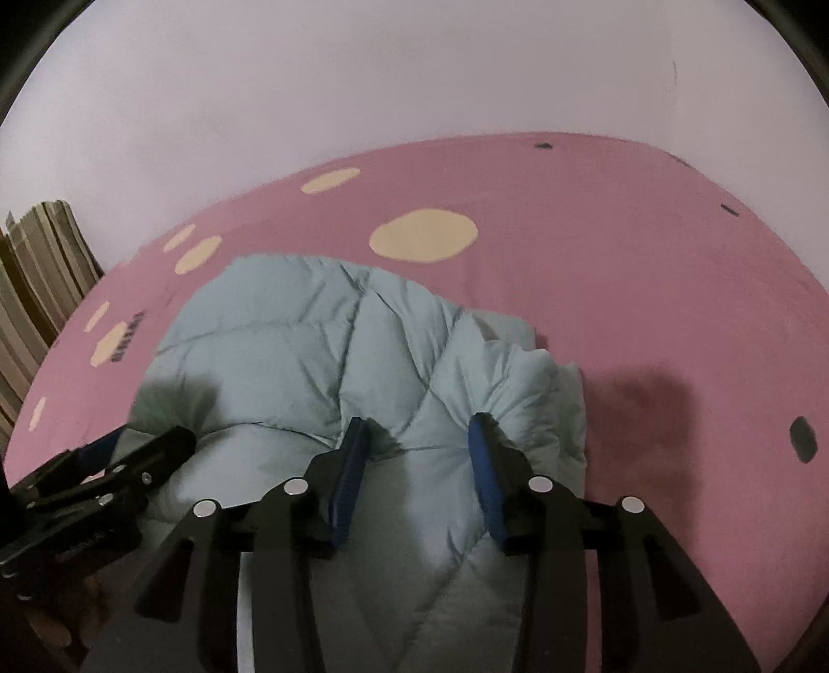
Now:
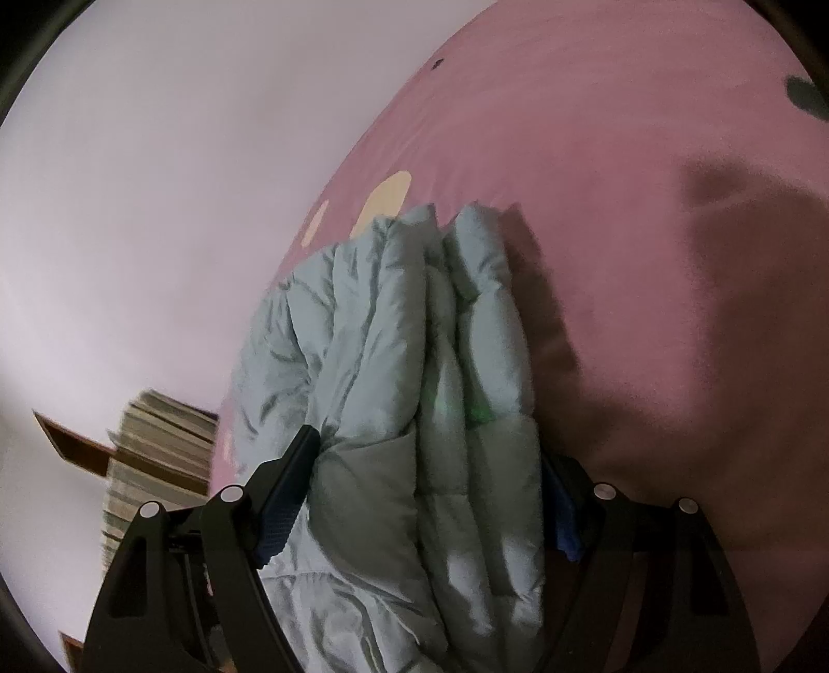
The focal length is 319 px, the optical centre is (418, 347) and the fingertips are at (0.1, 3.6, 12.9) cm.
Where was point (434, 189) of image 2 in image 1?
[503, 277]
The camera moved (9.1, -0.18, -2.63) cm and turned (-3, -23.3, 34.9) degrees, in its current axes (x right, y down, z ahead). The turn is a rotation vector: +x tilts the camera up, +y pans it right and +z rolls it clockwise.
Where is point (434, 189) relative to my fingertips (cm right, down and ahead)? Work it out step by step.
Same point in image 1: (503, 277)
Lens distortion: small
With the camera's turn undone = (503, 277) rotated by (3, 23.3, -34.9) degrees = (583, 158)
Shift in x = 583 - 434 = 149 px
Pixels from centre = 583 - 418 = 165 px
Depth = (focal length * move right - pixels from centre * move ahead) / shift = (319 * 9.1 - 165 * (-2.63)) / 149 = (2902.9 - (-433.95)) / 149 = 3336.85 / 149 = 22.4 cm
Right of the camera ≈ 1.3 cm
Down from the camera ≈ -12.2 cm
Offset = (right, down, depth) - fingertips = (1.3, -12.2, 22.4) - (0.1, 3.6, 12.9) = (1.2, -15.8, 9.5) cm
Between the fingers? no
